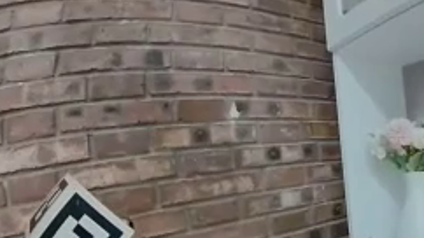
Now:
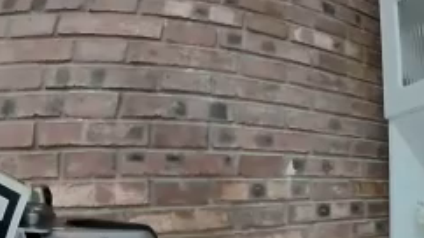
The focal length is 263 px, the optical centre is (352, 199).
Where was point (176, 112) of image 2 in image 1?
[111, 64]
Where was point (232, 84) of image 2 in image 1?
[167, 31]
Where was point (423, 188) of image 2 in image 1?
[372, 119]
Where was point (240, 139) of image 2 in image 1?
[178, 84]
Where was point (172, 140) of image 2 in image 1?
[109, 92]
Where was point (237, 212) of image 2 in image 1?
[180, 159]
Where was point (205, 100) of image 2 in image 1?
[141, 49]
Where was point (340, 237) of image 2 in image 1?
[294, 181]
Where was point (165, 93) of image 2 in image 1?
[100, 46]
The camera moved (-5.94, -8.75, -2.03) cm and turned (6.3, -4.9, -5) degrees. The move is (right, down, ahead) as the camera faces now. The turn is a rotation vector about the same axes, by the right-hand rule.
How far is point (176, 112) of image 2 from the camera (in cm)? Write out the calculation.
In image 1: (111, 64)
Lens distortion: too large to triangulate
Estimated depth ≈ 47.4 cm
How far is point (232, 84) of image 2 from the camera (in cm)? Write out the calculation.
In image 1: (167, 31)
Lens distortion: too large to triangulate
Estimated depth ≈ 53.8 cm
